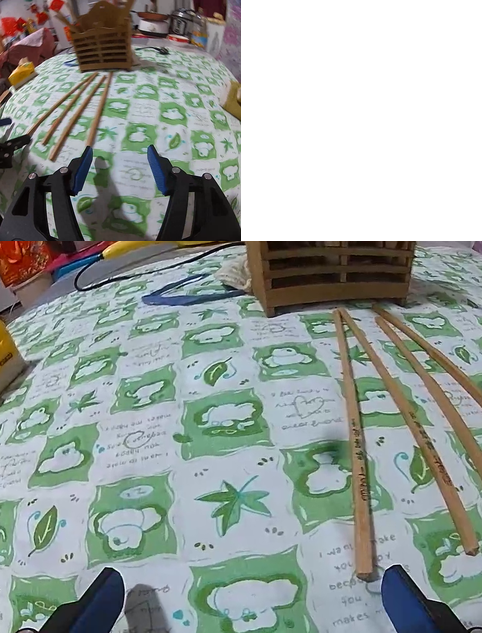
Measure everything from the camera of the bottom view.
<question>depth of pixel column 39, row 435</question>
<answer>0.187 m.</answer>
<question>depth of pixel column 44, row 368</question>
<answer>0.255 m.</answer>
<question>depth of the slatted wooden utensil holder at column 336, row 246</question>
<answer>0.220 m.</answer>
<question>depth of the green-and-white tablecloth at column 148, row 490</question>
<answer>0.145 m.</answer>
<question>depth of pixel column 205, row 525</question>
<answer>0.129 m.</answer>
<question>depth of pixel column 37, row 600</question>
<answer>0.110 m.</answer>
